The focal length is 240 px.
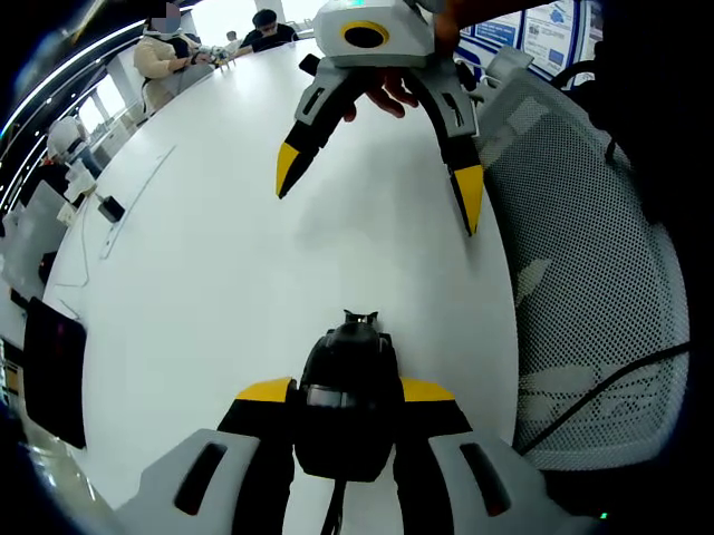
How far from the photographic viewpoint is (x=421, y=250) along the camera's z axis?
0.707 feet

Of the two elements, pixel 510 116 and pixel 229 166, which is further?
pixel 229 166

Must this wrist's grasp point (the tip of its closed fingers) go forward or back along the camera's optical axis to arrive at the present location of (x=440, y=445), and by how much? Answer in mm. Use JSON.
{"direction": "back", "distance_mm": 62}

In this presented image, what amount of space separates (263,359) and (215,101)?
2.439 feet

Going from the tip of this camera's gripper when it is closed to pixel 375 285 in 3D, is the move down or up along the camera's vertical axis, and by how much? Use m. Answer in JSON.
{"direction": "up", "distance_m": 0.046}

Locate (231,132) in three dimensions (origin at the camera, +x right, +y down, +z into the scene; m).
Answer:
(-0.235, -0.273, 0.357)

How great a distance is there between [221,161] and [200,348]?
0.958 ft

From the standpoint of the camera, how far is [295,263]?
0.217 metres

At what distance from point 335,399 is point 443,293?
14.6cm

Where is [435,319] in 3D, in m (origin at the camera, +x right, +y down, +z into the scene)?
(0.070, 0.040, 0.187)

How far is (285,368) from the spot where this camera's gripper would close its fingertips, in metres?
0.086

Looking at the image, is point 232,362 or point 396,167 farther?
point 396,167

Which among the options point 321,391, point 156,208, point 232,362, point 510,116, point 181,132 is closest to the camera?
point 321,391

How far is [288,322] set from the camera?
19.3 centimetres

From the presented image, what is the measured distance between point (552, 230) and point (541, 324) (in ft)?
0.324

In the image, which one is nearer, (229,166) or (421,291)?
(421,291)

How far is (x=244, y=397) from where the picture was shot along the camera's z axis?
0.080 metres

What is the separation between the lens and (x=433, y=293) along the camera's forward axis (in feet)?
0.645

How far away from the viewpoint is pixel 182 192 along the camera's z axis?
0.950ft

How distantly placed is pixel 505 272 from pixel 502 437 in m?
0.159

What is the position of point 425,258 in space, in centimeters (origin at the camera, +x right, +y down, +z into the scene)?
(6.8, -1.3, 21.2)

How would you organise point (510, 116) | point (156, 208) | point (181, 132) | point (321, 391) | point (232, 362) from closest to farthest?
point (321, 391), point (232, 362), point (510, 116), point (156, 208), point (181, 132)

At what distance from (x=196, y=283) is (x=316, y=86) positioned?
225mm

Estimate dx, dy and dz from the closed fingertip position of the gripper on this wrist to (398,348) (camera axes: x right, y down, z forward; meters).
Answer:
(0.034, 0.002, 0.063)

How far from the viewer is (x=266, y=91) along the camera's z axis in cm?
44.8

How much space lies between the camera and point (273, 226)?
238mm

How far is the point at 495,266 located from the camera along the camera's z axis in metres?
0.203
